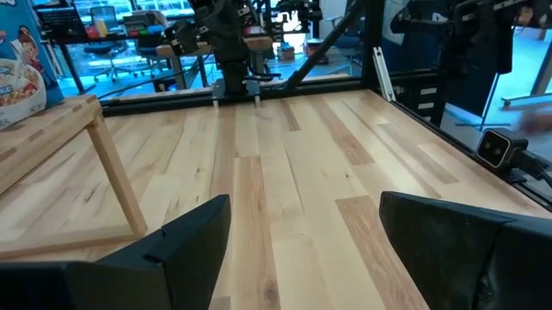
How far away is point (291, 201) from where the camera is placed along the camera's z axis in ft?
1.233

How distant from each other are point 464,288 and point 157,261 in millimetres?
70

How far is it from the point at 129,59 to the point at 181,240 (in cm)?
472.8

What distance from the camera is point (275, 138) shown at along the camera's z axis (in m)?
0.545

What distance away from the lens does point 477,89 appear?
2611mm

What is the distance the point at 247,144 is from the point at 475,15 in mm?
654

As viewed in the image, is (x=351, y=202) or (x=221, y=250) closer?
(x=221, y=250)

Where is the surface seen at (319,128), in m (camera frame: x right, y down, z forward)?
(0.083, -0.060, 0.572)

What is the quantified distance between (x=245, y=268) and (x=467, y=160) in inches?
14.69

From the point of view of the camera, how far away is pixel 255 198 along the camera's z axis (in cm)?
38.7

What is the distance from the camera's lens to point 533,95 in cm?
310.8

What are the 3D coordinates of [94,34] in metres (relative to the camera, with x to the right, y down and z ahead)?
(-2.434, -1.631, 3.653)

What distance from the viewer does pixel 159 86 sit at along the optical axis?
285.9 centimetres

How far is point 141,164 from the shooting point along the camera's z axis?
495 millimetres

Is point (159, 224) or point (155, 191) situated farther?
point (155, 191)

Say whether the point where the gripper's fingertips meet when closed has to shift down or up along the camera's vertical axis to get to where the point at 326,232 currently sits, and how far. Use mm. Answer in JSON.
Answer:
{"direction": "down", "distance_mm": 68}

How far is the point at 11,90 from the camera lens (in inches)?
7.66

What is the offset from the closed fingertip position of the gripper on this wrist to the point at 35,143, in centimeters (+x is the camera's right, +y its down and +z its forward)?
(-16.8, -2.9, 7.1)

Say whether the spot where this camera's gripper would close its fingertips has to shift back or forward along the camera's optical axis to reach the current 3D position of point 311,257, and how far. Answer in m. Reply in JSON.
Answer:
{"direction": "forward", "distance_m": 0.186}

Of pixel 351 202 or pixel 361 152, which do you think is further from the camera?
pixel 361 152

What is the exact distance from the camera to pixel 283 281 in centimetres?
27.2

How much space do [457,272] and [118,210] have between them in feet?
1.368

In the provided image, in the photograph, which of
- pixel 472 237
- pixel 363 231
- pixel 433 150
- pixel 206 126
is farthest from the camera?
pixel 206 126

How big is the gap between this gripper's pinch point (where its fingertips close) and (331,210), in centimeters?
25.6

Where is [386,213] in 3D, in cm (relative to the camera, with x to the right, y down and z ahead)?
(3.9, 2.0, 9.9)

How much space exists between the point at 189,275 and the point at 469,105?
10.902 ft

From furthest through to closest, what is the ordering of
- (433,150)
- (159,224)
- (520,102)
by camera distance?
1. (520,102)
2. (433,150)
3. (159,224)
